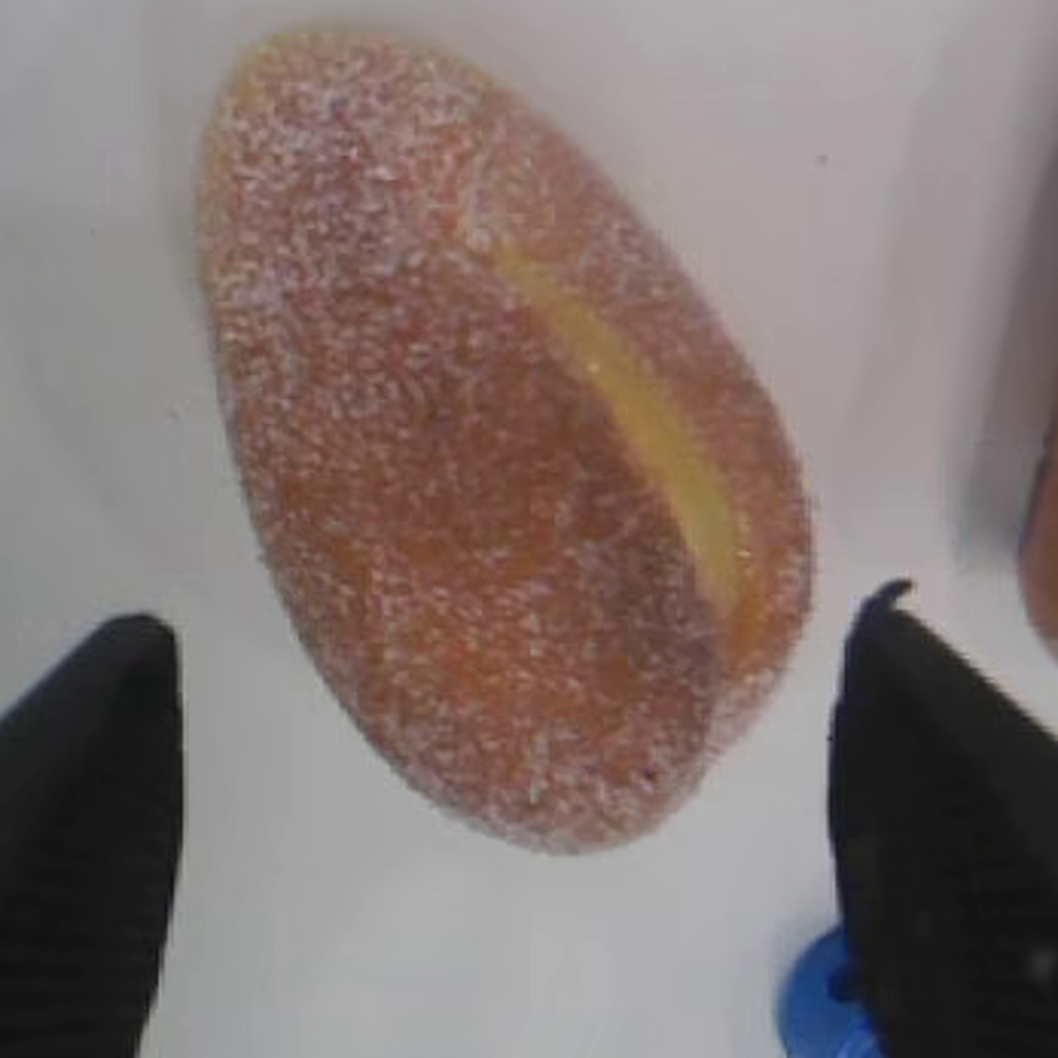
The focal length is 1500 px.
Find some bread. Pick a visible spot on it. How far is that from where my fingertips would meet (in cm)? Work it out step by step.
Where the fingertips would meet: pixel (510, 720), depth ≈ 12.0 cm
Bread: pixel (519, 468), depth ≈ 15.5 cm
Ahead = object depth - fingertip depth = 15.5 - 12.0 = 3.5 cm
Right of the fingertips ≈ 0.2 cm
Down from the fingertips ≈ -1.7 cm
Distance = sqrt(ahead^2 + right^2 + down^2) = sqrt(3.5^2 + 0.2^2 + (-1.7)^2) = 3.9 cm
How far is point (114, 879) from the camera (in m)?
0.100
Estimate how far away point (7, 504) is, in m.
0.204
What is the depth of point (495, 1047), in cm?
24.9
